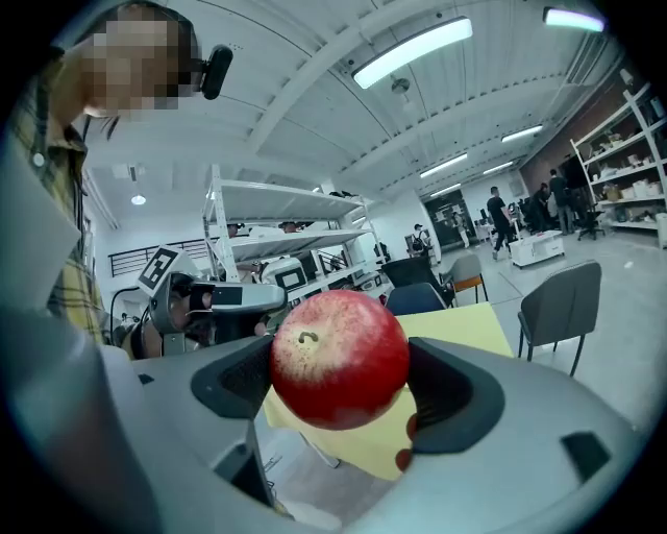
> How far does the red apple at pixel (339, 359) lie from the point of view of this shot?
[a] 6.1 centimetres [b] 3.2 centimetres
[a] 6.1 centimetres
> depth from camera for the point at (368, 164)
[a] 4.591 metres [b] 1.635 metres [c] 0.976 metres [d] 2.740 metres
[d] 2.740 metres
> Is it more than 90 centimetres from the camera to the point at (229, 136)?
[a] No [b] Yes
[b] Yes
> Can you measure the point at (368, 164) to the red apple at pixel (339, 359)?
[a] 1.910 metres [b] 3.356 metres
[b] 3.356 metres
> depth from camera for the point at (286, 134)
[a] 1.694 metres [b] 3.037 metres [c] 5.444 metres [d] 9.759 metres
[a] 1.694 metres
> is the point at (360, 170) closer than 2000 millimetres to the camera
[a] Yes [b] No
[b] No
